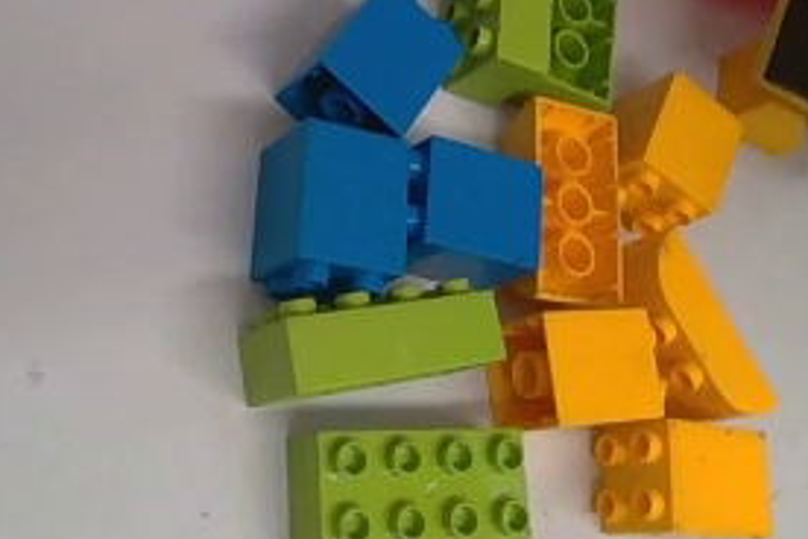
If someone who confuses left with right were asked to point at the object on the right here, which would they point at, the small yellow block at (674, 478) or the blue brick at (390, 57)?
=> the blue brick
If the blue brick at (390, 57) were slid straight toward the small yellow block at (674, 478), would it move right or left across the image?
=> right
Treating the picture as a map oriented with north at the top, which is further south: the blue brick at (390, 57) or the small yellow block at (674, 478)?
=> the small yellow block
